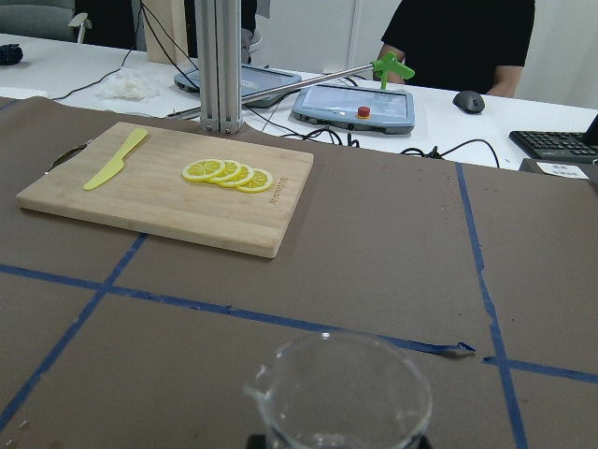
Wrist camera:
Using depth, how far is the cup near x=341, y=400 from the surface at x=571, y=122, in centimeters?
About 127.1 centimeters, straight-line.
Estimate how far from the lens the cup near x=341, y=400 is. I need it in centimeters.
It's about 19.1 centimeters away.
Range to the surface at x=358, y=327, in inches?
That's 16.7 inches.
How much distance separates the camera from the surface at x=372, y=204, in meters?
I'd estimate 0.600 meters.
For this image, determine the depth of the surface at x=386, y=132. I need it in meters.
That's 1.017 meters.
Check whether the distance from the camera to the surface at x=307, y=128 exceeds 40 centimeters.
Yep.
